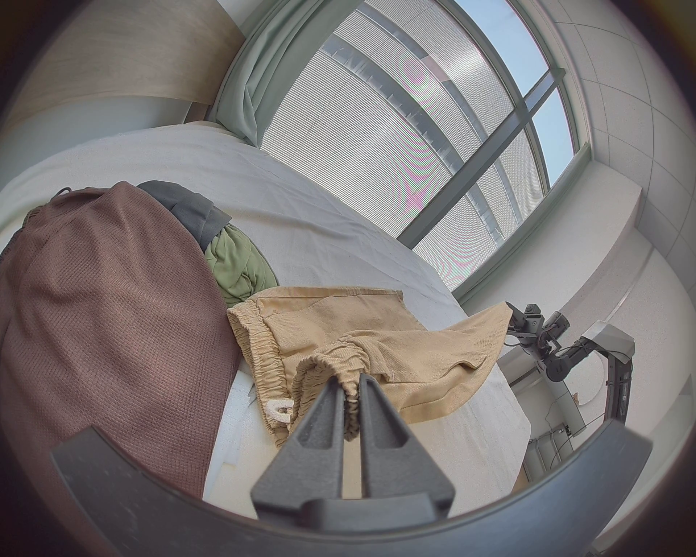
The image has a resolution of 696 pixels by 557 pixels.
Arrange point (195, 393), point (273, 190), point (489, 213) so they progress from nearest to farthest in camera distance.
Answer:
point (195, 393)
point (273, 190)
point (489, 213)

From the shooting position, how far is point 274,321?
0.20m

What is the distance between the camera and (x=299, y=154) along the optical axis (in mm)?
954

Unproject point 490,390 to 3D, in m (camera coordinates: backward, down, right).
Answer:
(-0.527, 0.412, 0.530)

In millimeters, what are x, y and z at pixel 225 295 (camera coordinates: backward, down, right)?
(-191, 19, -140)

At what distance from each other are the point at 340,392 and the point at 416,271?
101.8 centimetres

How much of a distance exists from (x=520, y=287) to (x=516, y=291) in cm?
5.2

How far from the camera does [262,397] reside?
0.14 metres

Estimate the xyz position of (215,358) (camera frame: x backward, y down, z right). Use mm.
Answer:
(-139, 71, -119)

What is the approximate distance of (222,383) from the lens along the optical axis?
13.0cm

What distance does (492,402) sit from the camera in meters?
0.47

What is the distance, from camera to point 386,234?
1213 mm

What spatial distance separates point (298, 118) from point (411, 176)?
0.83 metres

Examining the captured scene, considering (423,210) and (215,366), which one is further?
(423,210)

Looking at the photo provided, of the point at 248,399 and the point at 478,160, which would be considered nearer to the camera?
the point at 248,399

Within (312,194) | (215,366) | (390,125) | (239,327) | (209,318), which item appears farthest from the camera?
(390,125)

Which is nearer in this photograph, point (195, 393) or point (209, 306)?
point (195, 393)

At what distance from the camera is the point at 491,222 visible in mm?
1472

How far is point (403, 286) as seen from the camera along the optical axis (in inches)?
26.13

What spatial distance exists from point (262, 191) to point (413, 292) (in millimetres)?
615

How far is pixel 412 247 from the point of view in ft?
4.89

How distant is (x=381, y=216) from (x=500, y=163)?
1126 millimetres

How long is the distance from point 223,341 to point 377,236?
93.5cm
